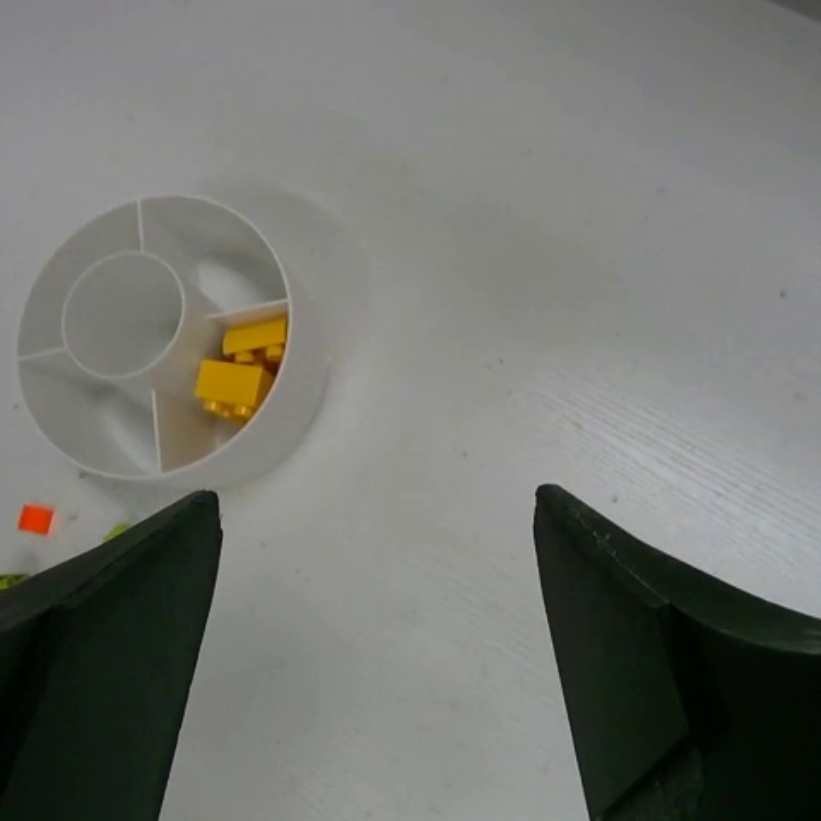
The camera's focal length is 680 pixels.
How far do the fingertips need to slide left or right to match up with the round white divided plastic dish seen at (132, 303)? Approximately 12.8 cm left.
What advance is still needed to bring the fingertips level with the round white divided plastic dish? About 17.8 cm.
